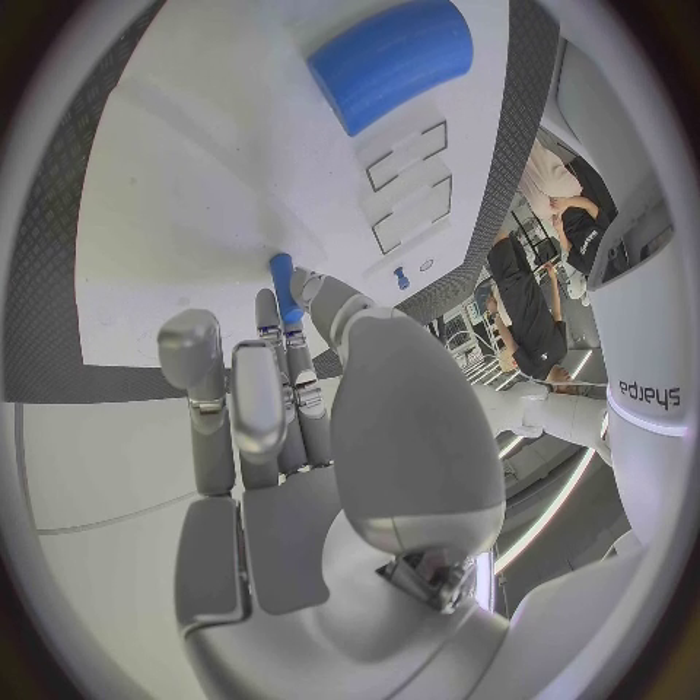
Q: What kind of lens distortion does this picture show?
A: Fisheye-style, with curved edges
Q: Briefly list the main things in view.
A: Robot hand, blue objects, white tabletop, people, white robot body
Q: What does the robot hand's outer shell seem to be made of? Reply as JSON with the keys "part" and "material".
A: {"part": "robot hand outer shell", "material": "plastic or metal"}
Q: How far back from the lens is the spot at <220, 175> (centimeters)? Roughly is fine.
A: Roughly 7 cm.
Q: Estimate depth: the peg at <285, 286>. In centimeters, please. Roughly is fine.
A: Roughly 12 cm.
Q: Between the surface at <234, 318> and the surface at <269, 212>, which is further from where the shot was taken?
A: The surface at <234, 318>.
